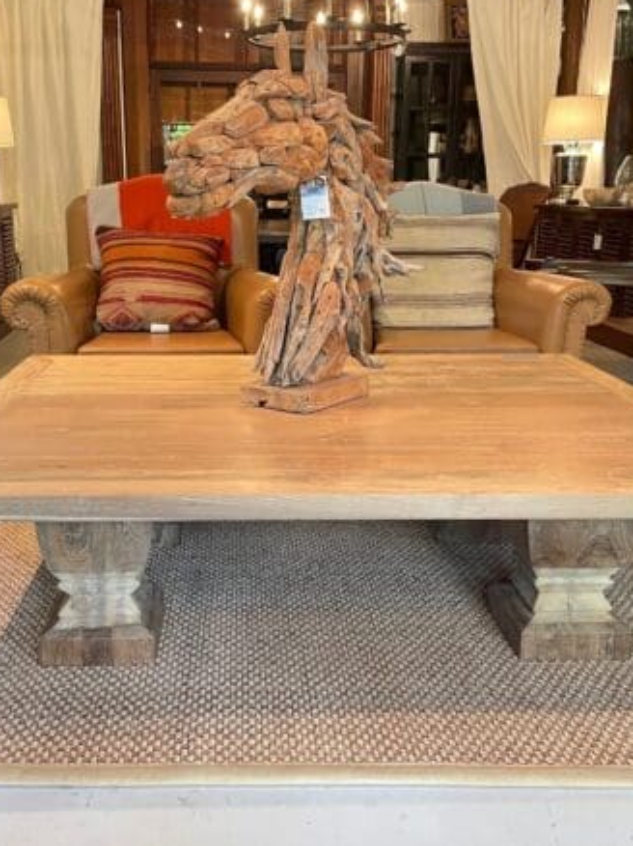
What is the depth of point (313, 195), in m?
1.855
